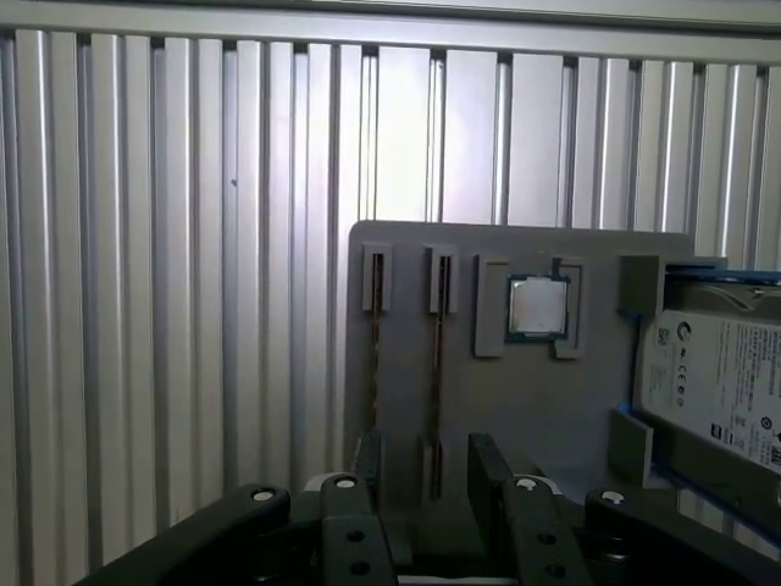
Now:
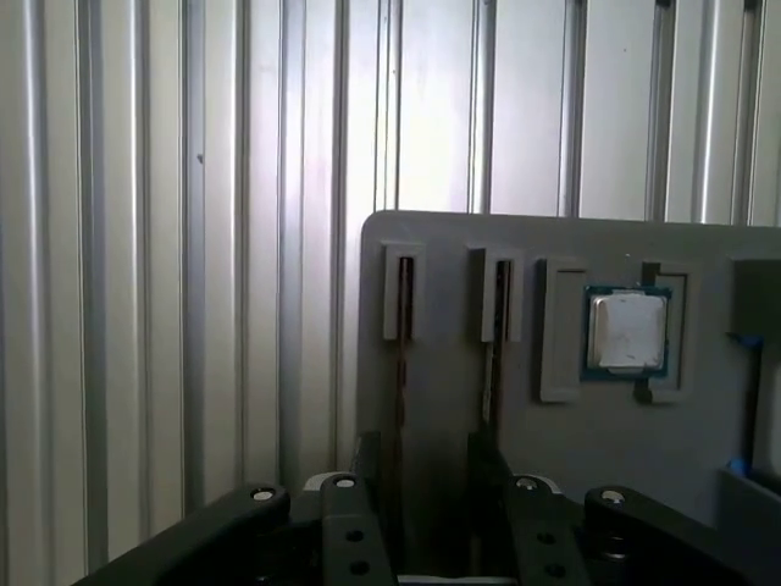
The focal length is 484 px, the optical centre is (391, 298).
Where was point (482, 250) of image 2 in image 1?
[431, 249]
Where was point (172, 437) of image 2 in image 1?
[214, 380]
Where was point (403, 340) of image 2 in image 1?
[375, 310]
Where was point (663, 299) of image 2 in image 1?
[563, 284]
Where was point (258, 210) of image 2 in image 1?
[275, 219]
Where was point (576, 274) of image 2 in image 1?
[501, 265]
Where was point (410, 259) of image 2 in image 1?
[380, 255]
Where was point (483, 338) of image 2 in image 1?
[431, 310]
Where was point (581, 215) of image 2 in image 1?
[508, 222]
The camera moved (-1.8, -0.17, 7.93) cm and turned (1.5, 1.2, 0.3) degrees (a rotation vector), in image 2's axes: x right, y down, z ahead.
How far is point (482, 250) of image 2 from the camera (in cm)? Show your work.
Match in image 1: (431, 249)
Lens distortion: small
Without the rotation = (431, 249) rotated by (-1.5, -1.2, -0.3) degrees = (421, 262)
Shift in x = 421 - 482 = -61 px
Pixels from centre = 421 - 391 = 30 px
Depth = (focal length * move right - pixels from centre * move ahead) / shift = (484 * (-1.8) - 30 * 7.93) / (-61) = (-871.2 - 237.9) / (-61) = -1109.1 / (-61) = 18.2 cm
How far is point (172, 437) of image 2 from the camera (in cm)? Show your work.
Match in image 1: (214, 380)
Lens distortion: small
Without the rotation = (214, 380) rotated by (-1.5, -1.2, -0.3) degrees = (202, 395)
Shift in y = 395 - 437 = -42 px
Pixels from centre = 395 - 298 = 97 px
Depth = (focal length * move down - pixels from centre * move ahead) / shift = (484 * (-0.17) - 97 * 7.93) / (-42) = (-82.28 - 769.21) / (-42) = -851.49 / (-42) = 20.3 cm
